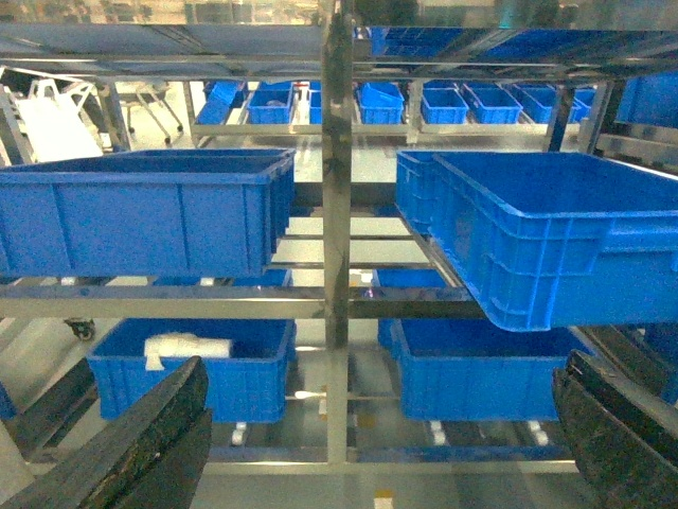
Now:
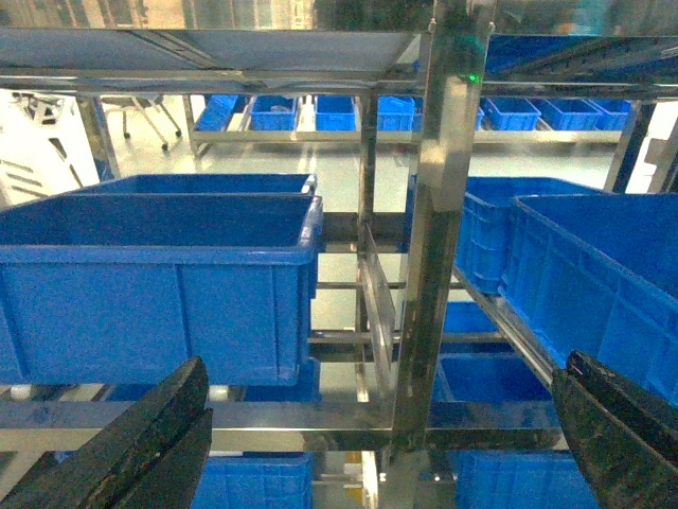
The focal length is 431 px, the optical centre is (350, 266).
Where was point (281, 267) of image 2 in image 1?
[249, 186]
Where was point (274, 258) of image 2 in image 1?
[244, 179]
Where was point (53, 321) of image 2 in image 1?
[92, 228]
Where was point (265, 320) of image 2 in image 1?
[238, 226]
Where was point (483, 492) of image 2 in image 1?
[418, 388]
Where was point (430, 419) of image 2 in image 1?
[352, 294]
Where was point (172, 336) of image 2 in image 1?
[174, 238]
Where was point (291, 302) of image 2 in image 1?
[257, 212]
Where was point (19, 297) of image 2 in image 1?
[70, 209]
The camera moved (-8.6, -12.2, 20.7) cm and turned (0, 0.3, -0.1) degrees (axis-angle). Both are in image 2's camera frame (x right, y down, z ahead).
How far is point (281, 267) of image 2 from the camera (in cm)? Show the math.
In image 1: (249, 186)
Lens distortion: small
Without the rotation = (249, 186) rotated by (0, -0.3, 0.1) degrees = (247, 186)
Disparity in y = 186 − 267 = -81 px
Pixels from centre = 186 − 266 = -80 px
Depth = (focal length × move down − pixels from centre × move ahead) / disparity = (431 × (-12.2) − (-80) × 20.7) / (-81) = (-5258.2 − (-1656)) / (-81) = -3602.2 / (-81) = 44.5 cm
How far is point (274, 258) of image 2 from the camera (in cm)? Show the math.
In image 1: (244, 179)
Lens distortion: small
Without the rotation = (244, 179) rotated by (0, -0.3, 0.1) degrees = (242, 179)
Disparity in y = 179 − 258 = -79 px
Pixels from centre = 179 − 266 = -87 px
Depth = (focal length × move down − pixels from centre × move ahead) / disparity = (431 × (-12.2) − (-87) × 20.7) / (-79) = (-5258.2 − (-1800.9)) / (-79) = -3457.3 / (-79) = 43.8 cm
